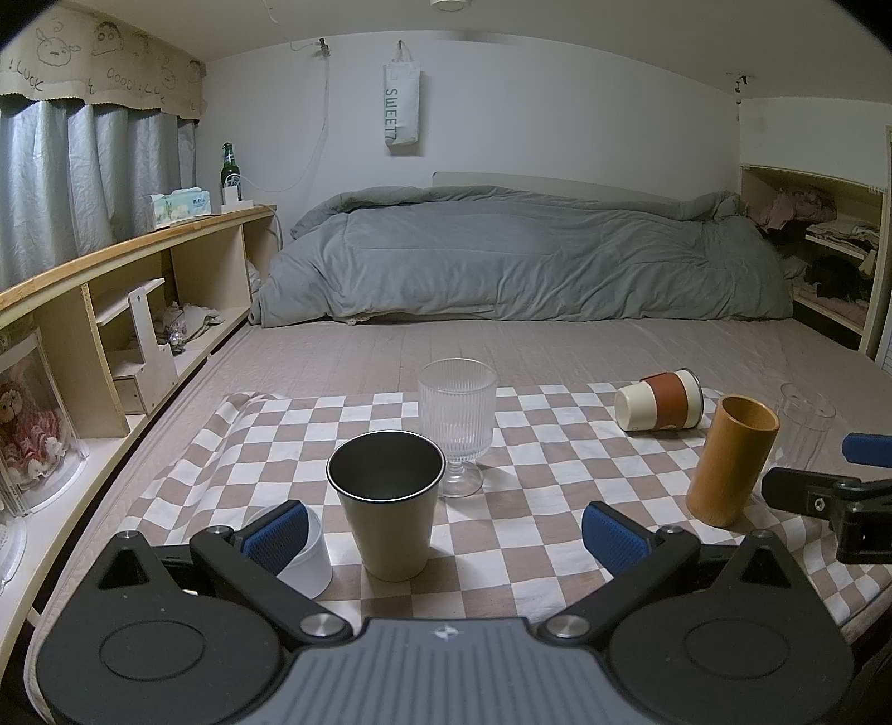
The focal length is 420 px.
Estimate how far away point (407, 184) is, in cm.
128.4
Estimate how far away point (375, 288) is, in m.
1.03
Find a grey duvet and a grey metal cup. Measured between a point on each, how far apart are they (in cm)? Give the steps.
Grey duvet: pixel (530, 257), depth: about 110.9 cm
Grey metal cup: pixel (386, 502), depth: about 25.2 cm
Gap across the image: about 55.4 cm
Depth gap = 110.9 - 25.2 = 85.7 cm
Straight-line distance = sqrt(gap across the image^2 + depth gap^2) = sqrt(55.4^2 + 85.7^2) = 102.0 cm
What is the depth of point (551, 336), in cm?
101.4
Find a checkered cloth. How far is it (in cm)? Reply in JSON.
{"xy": [536, 446], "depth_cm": 47.3}
